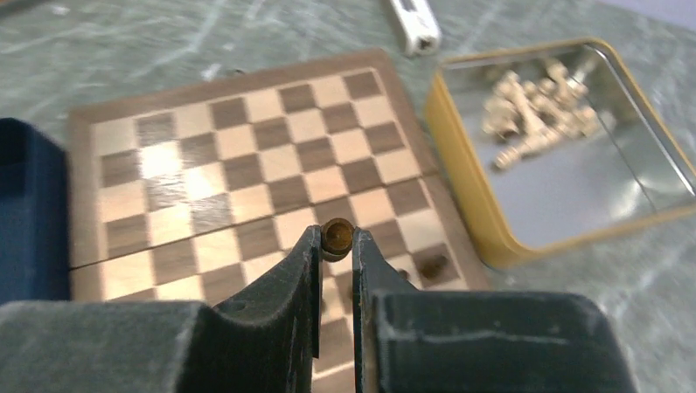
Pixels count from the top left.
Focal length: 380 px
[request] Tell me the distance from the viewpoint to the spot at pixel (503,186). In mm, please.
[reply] That's 351 mm.
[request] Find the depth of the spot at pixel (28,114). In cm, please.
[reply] Estimated at 34.7 cm.
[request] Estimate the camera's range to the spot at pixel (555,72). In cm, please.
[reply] I'd say 38.2 cm.
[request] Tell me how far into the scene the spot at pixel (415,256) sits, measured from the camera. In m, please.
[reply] Maybe 0.292 m.
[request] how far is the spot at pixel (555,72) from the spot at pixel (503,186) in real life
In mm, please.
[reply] 141 mm
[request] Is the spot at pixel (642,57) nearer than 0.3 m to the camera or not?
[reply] Nope.
